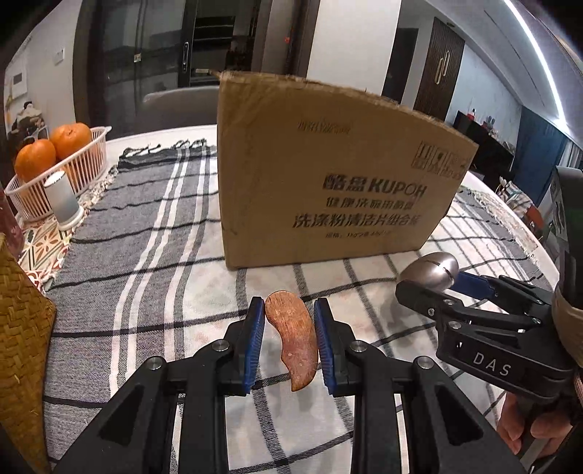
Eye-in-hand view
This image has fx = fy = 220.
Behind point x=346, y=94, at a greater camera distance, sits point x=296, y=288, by 87 mm.
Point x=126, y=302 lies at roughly 149 mm from the camera.
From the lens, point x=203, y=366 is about 65 mm away.
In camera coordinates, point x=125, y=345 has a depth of 124 mm.
